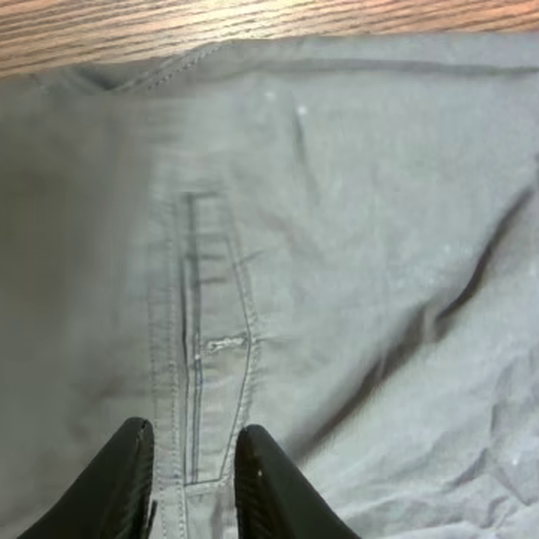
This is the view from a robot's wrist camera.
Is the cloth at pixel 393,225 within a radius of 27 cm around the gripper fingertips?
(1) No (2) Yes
(2) Yes
